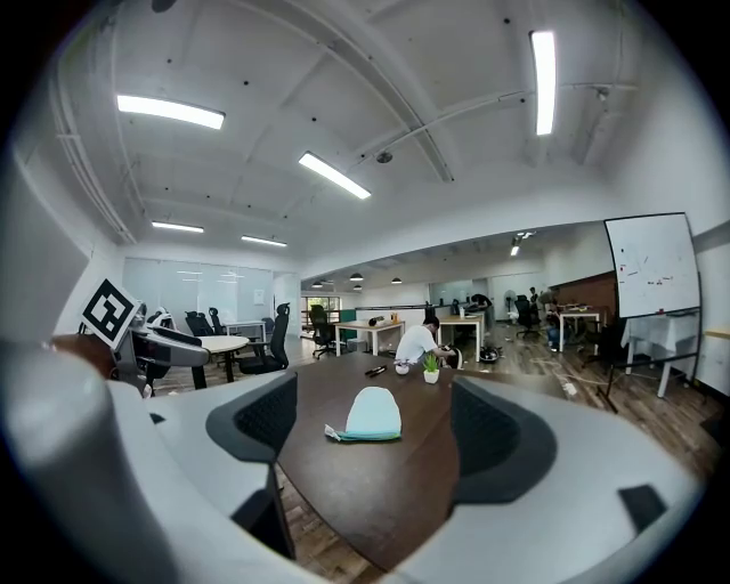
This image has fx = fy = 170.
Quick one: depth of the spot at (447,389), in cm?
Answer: It's 57.5 cm away.
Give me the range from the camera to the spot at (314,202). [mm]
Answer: Estimated at 3747 mm.
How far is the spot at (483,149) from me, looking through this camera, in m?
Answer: Depth: 1.967 m.
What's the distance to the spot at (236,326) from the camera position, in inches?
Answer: About 146.8 in.
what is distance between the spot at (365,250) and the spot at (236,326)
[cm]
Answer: Estimated: 381.4 cm.
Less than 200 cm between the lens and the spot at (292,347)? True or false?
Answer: false
